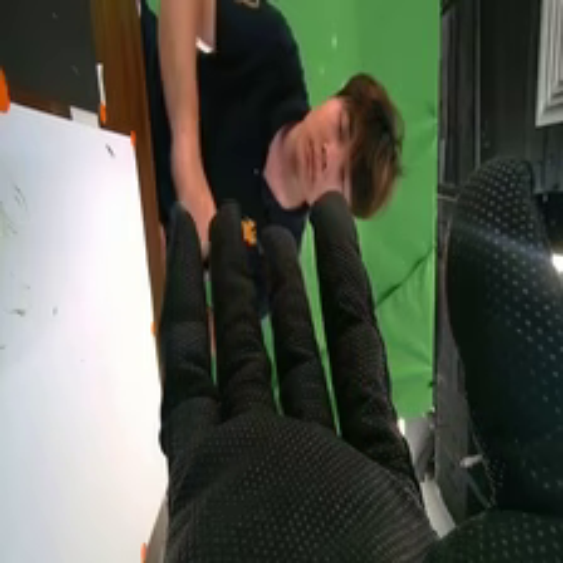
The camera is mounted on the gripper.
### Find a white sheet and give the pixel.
column 76, row 327

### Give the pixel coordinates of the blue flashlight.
not visible

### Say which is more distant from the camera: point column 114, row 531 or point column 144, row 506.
point column 144, row 506

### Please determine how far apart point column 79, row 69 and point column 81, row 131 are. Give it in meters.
approx. 0.035 m

